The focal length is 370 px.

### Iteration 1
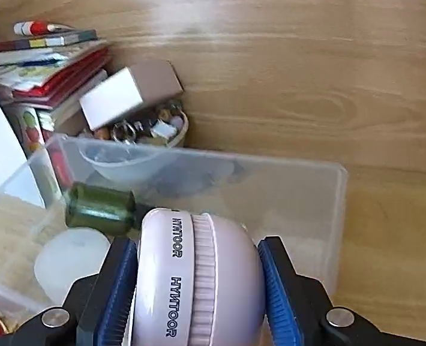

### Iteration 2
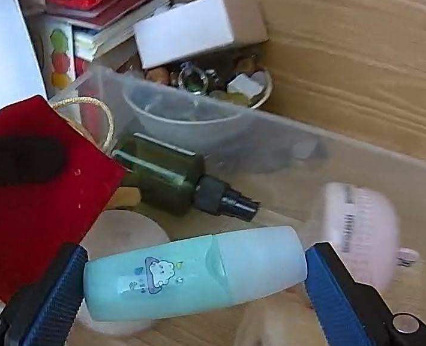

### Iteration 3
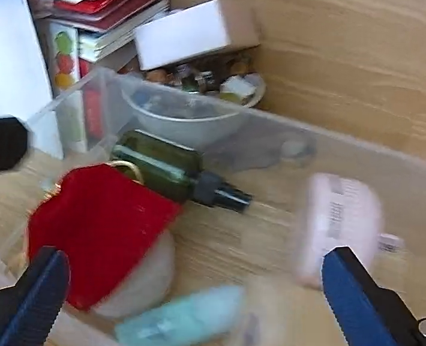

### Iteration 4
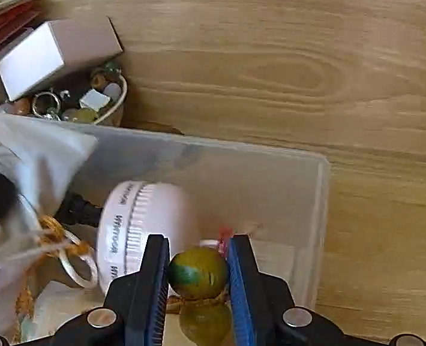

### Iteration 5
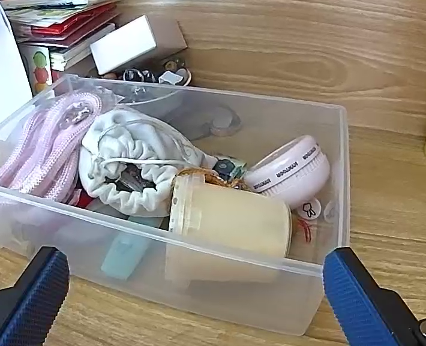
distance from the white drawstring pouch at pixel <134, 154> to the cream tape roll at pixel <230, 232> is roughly 8.1 centimetres
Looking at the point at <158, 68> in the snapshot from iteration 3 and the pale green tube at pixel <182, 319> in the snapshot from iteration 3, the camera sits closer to the pale green tube at pixel <182, 319> in the snapshot from iteration 3.
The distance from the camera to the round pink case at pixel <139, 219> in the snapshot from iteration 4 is 14.8 centimetres.
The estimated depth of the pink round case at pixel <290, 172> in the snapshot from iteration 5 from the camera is 24.2 centimetres.
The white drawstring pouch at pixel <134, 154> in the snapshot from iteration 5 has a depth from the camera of 23.2 centimetres.
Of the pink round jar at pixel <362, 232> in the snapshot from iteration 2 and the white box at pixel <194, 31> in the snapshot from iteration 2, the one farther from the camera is the white box.
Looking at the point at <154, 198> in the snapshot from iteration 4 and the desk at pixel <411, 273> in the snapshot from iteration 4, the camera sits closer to the point at <154, 198> in the snapshot from iteration 4.
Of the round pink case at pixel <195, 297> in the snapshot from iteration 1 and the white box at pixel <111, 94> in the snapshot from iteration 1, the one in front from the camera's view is the round pink case.
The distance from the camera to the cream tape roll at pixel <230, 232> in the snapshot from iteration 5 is 19.9 centimetres.
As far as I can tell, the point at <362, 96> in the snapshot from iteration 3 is 28.9 centimetres from the camera.
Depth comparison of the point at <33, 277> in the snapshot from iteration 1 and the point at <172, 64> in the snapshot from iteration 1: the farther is the point at <172, 64> in the snapshot from iteration 1.
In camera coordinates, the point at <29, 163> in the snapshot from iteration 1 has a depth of 29.1 centimetres.
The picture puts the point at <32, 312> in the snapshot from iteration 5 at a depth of 8.1 centimetres.
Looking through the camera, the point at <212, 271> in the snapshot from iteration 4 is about 11.0 centimetres away.
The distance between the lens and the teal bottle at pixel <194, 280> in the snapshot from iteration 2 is 10.8 centimetres.
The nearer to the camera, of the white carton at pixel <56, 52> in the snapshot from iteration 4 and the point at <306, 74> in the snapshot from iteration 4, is the white carton at pixel <56, 52> in the snapshot from iteration 4.
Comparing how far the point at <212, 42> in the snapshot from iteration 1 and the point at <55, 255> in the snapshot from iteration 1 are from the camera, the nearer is the point at <55, 255> in the snapshot from iteration 1.
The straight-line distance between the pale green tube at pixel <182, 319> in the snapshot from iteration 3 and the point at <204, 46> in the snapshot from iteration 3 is 17.1 centimetres.
